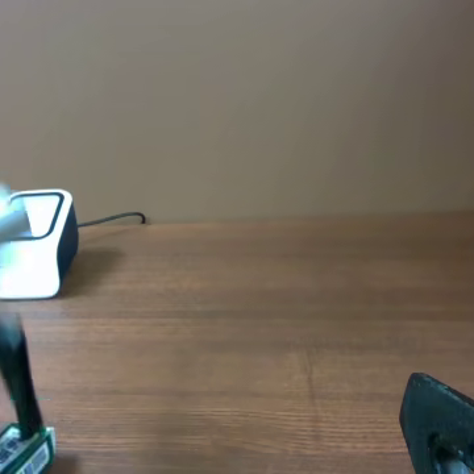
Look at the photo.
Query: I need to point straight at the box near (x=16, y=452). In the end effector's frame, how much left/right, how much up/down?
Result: Left by 109 mm and down by 154 mm
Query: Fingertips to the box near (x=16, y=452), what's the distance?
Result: Approximately 216 mm
